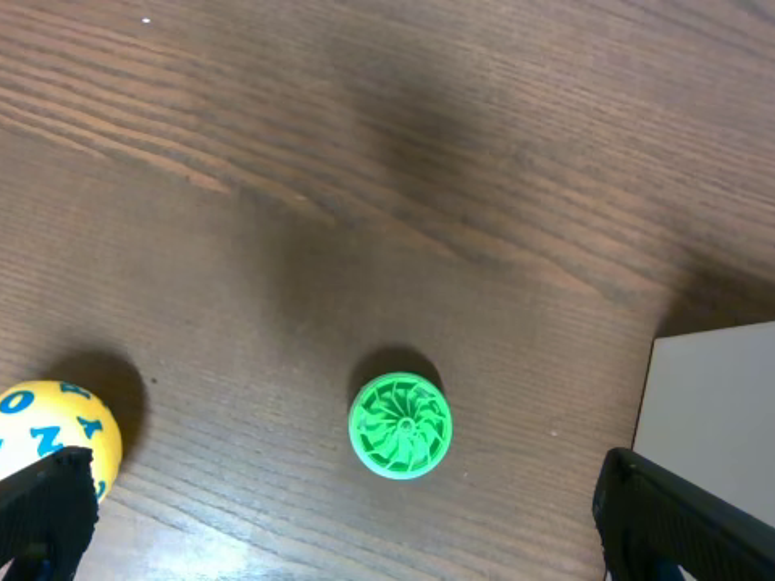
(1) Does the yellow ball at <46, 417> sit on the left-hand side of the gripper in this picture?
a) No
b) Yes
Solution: b) Yes
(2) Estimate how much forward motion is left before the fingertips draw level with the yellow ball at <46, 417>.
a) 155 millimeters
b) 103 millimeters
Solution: b) 103 millimeters
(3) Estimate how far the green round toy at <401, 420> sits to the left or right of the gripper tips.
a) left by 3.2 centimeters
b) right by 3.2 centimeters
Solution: b) right by 3.2 centimeters
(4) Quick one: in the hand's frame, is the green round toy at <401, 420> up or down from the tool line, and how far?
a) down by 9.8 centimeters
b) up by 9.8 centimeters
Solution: a) down by 9.8 centimeters
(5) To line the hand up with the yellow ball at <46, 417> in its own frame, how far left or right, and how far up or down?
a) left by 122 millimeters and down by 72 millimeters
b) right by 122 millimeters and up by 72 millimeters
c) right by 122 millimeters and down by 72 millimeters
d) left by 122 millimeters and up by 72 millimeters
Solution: a) left by 122 millimeters and down by 72 millimeters
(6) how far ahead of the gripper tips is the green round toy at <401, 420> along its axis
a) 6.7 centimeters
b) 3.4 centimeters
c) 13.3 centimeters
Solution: c) 13.3 centimeters
